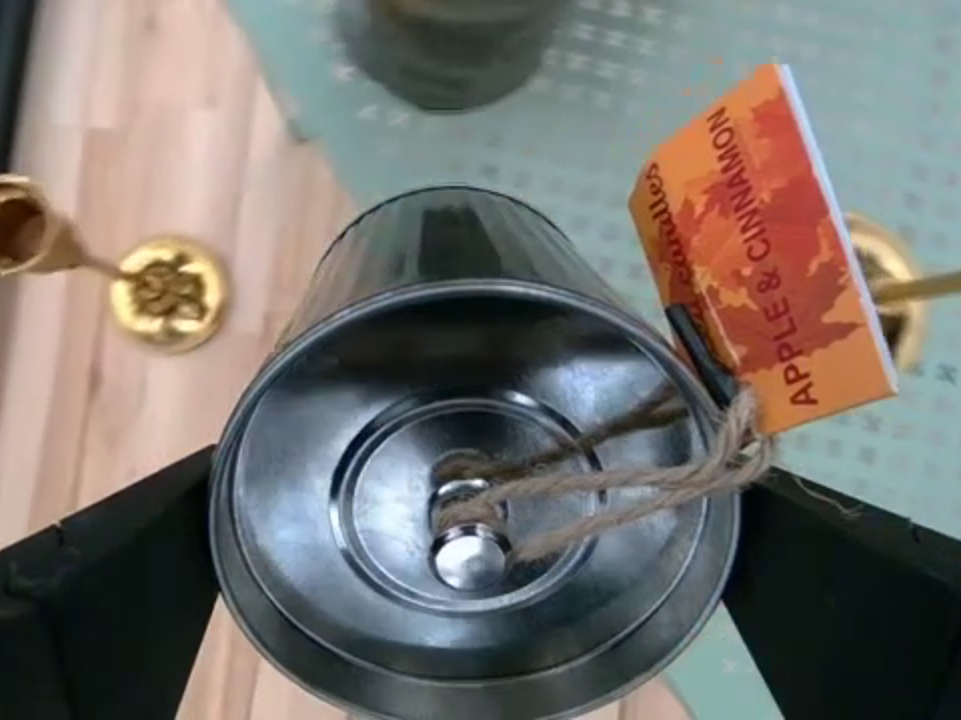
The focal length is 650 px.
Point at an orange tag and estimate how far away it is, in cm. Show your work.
Pixel: (737, 219)
Endpoints: (700, 116), (810, 421)
Apparent size = sqrt((810 - 700)**2 + (421 - 116)**2) = 324 px
Actual size ~ 4.5 cm
Distance = focal length * actual size / apparent size = 650 * 4.5 / 324 = 9.0 cm
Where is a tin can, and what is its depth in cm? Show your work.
Pixel: (467, 349)
Endpoints: (283, 670), (635, 317)
Apparent size = sqrt((635 - 283)**2 + (670 - 317)**2) = 499 px
Actual size ~ 7.1 cm
Distance = focal length * actual size / apparent size = 650 * 7.1 / 499 = 9.2 cm
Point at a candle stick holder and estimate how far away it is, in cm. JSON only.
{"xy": [13, 237], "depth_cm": 22.0}
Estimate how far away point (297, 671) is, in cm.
9.7
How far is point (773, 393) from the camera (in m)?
0.087
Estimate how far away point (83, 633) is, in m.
0.065
